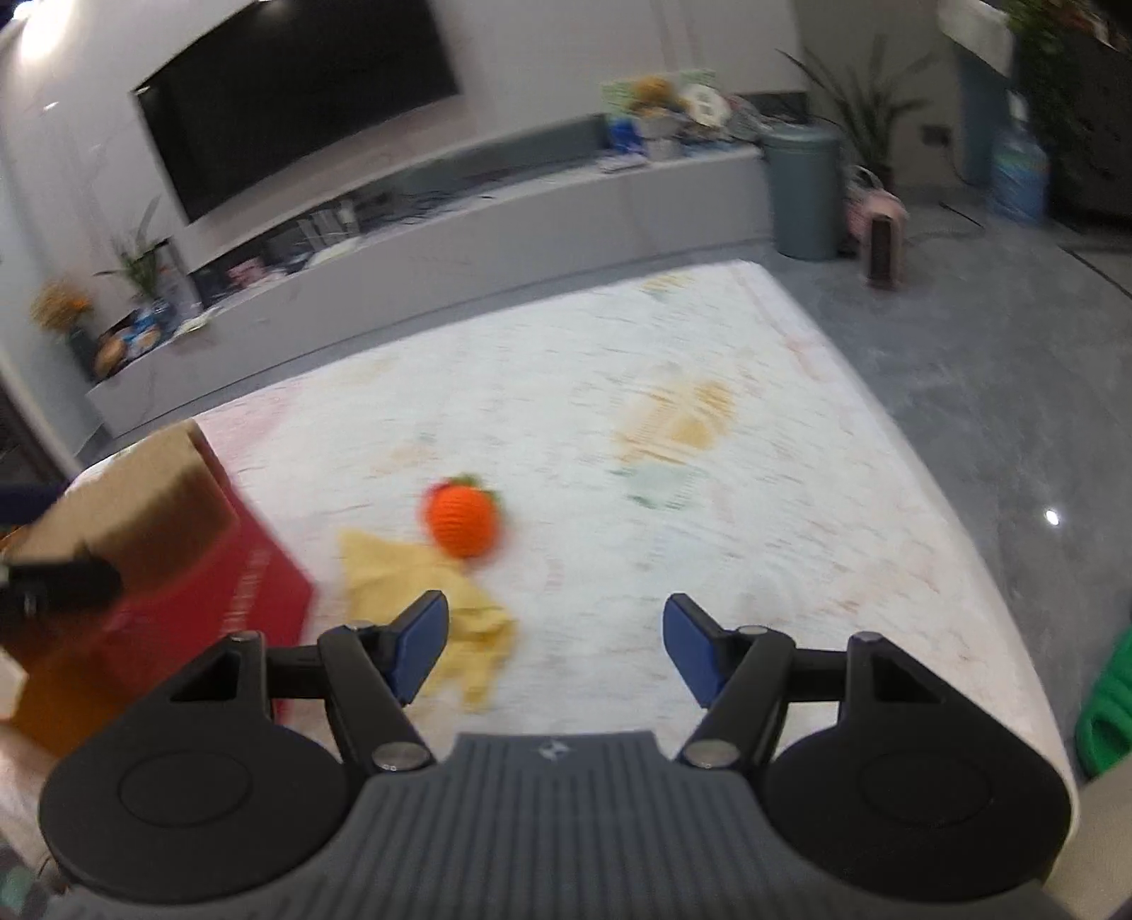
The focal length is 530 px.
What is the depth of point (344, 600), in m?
0.304
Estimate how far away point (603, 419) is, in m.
0.366
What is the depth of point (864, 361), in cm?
96.2
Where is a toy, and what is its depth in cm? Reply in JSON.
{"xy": [461, 512], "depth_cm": 29.0}
